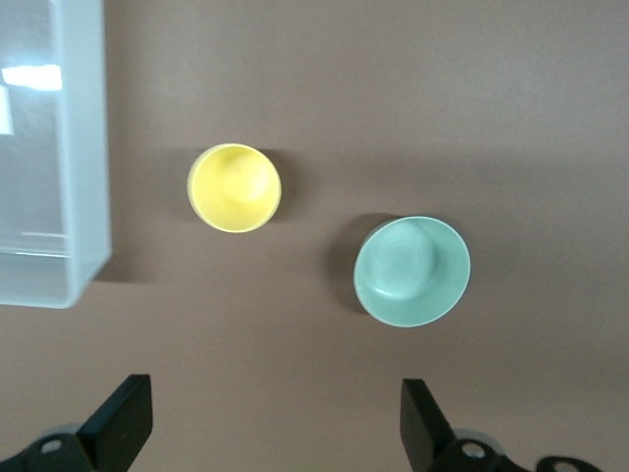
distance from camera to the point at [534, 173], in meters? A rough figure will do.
Approximately 0.46 meters.
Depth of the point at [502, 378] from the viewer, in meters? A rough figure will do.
Approximately 0.53 meters.
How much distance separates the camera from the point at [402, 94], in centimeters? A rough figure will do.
Approximately 43 centimeters.
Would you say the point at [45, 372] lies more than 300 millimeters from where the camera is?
Yes.
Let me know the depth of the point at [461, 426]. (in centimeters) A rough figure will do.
Approximately 54 centimeters.
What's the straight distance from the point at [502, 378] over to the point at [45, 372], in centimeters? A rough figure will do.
Approximately 55 centimeters.
